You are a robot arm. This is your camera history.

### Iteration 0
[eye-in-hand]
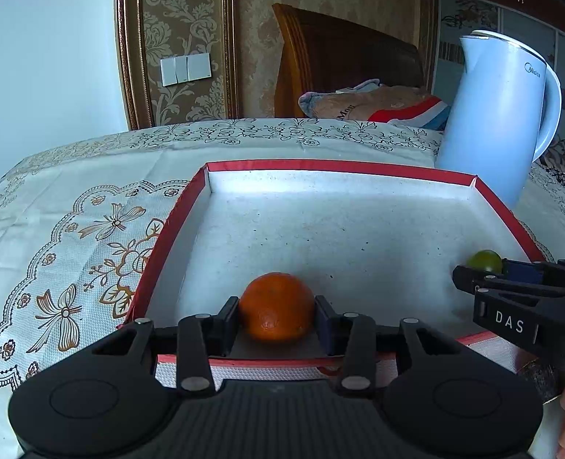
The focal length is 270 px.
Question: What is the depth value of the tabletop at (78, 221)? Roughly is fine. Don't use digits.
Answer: Twenty-four centimetres.

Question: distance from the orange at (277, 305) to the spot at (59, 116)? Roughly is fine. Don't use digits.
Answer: Eighty-six centimetres.

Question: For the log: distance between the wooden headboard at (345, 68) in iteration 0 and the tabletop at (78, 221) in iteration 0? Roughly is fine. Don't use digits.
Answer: One hundred thirty-three centimetres.


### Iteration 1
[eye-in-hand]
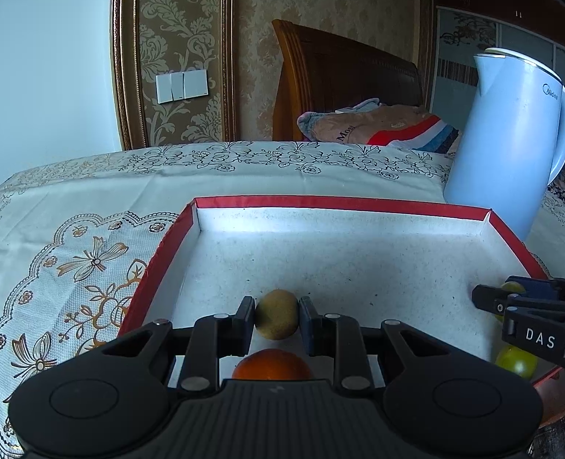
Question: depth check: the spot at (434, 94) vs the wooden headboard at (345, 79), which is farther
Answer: The spot at (434, 94).

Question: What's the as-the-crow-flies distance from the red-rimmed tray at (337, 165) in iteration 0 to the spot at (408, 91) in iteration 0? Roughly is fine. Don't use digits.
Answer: One hundred fifty-three centimetres.

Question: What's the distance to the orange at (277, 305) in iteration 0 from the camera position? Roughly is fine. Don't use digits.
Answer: Thirteen centimetres.

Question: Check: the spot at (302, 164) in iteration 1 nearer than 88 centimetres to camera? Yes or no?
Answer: Yes.

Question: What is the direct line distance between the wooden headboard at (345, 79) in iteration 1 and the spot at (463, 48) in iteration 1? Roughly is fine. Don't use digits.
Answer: Two hundred fifty-seven centimetres.

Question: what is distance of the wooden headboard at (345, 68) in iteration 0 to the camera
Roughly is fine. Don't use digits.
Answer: One hundred seventeen centimetres.

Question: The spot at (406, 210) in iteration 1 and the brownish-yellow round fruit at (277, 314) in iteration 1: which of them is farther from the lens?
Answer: The spot at (406, 210) in iteration 1.

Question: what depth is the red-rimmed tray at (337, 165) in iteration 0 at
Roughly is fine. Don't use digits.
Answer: Twenty-seven centimetres.

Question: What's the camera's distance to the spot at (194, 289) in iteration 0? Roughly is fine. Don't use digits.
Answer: Eighteen centimetres.

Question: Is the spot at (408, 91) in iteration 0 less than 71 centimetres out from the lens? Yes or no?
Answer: No.

